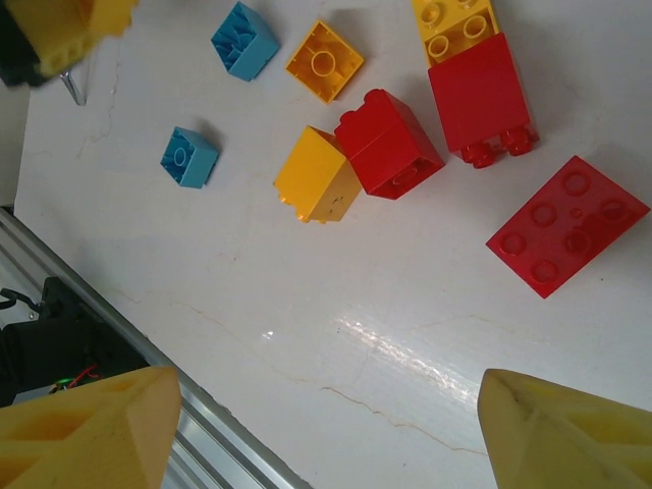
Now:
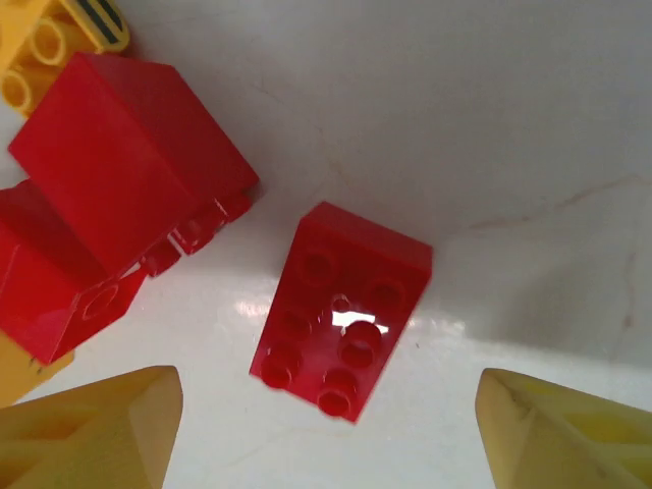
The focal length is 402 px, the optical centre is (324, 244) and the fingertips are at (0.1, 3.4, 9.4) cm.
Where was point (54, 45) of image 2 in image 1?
[478, 29]
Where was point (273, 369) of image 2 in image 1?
[504, 246]
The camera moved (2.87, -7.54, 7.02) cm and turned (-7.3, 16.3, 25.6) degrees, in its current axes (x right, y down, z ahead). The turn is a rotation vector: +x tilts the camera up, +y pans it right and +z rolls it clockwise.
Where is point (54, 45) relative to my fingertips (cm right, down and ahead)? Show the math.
In image 1: (478, 29)
Lens distortion: small
Without the rotation = (478, 29) rotated by (7.3, -16.3, -25.6) degrees = (245, -56)
Parallax in x = 245 - 54 = 191 px
Pixels from centre = 245 - 324 = -79 px
Depth = (focal length · move right - pixels from centre · move ahead) / parallax = (402 · 2.87 - (-79) · 7.02) / 191 = (1153.74 - (-554.58)) / 191 = 1708.32 / 191 = 8.9 cm
Right of the camera ≈ -6.1 cm
Down from the camera ≈ -4.5 cm
From the fingertips = (right, down, depth) - fingertips = (-6.1, -4.5, 8.9) - (0.1, 3.4, 9.4) = (-6.2, -7.9, -0.5) cm
Is that point where the fingertips would close? no
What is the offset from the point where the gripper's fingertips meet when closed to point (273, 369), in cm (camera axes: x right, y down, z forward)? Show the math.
In image 1: (504, 246)
Lens distortion: small
Without the rotation = (504, 246) rotated by (7.3, -16.3, -25.6) degrees = (358, 148)
Parallax in y = 148 - 369 = -221 px
Pixels from centre = 148 - 244 = -96 px
Depth = (focal length · move down - pixels from centre · move ahead) / parallax = (402 · (-7.54) - (-96) · 7.02) / (-221) = (-3031.08 - (-673.92)) / (-221) = -2357.16 / (-221) = 10.7 cm
Right of the camera = (x - centre x) · depth / focal length = (273 - 324) · 10.7 / 402 = -1.4 cm
Down from the camera = (y - centre y) · depth / focal length = (369 - 244) · 10.7 / 402 = 3.3 cm
From the fingertips = (right, down, depth) - fingertips = (-1.4, 3.3, 10.7) - (0.1, 3.4, 9.4) = (-1.5, -0.1, 1.3) cm
Is that point where the fingertips would close? maybe
